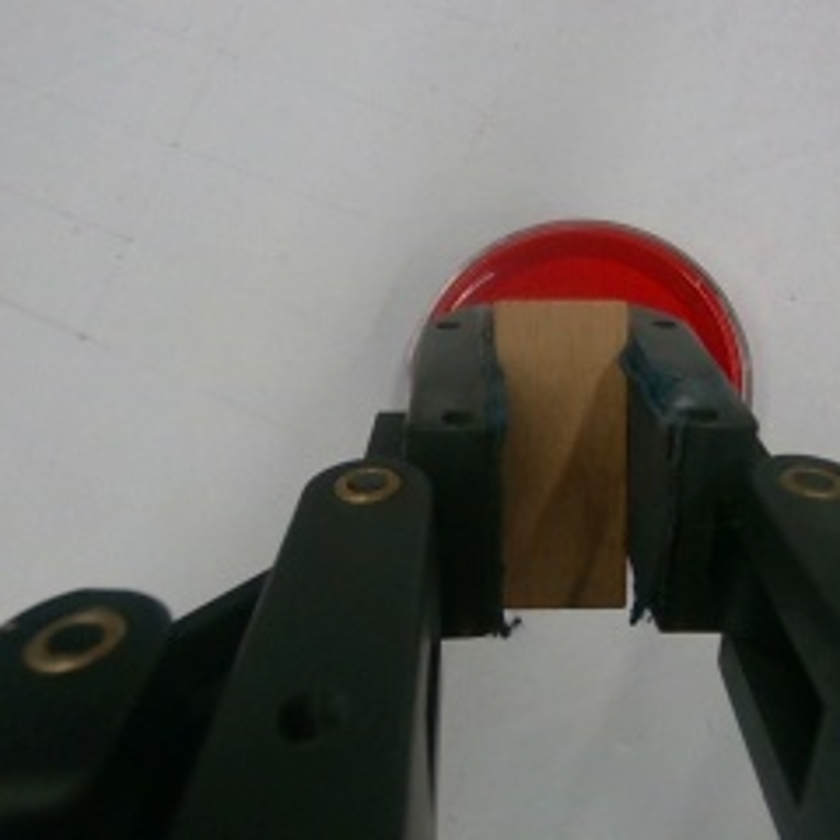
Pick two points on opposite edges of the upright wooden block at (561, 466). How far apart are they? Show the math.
True size ≈ 3.9 cm
Edge pixels: (561, 302), (561, 607)
Size in the image = 607 - 302 = 305 px
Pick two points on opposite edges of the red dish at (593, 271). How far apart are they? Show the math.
True size ≈ 6.2 cm
Edge pixels: (473, 259), (735, 323)
Size in the image = √((735 - 473)² + (323 - 259)²) = 270 px
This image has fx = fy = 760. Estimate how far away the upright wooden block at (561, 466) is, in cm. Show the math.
Distance from the camera = focal length · true size / size in the image = 760 · 3.9 / 305 = 9.7 cm
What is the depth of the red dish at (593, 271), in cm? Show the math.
Distance from the camera = focal length · true size / size in the image = 760 · 6.2 / 270 = 17.5 cm
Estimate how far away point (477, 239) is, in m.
0.20
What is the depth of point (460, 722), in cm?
18.5
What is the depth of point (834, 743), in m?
0.06
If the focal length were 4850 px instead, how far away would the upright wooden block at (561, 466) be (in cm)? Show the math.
Distance from the camera = focal length · true size / size in the image = 4850 · 3.9 / 305 = 62.0 cm
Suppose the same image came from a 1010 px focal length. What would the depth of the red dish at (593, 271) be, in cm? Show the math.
Distance from the camera = focal length · true size / size in the image = 1010 · 6.2 / 270 = 23.2 cm
